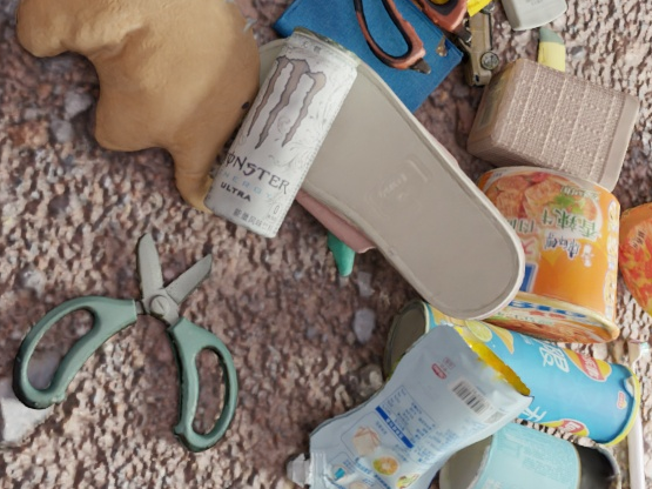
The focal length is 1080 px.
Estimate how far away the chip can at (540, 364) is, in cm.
89.6
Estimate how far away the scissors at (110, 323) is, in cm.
78.5
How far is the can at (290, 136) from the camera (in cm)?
77.8
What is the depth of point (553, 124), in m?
0.870
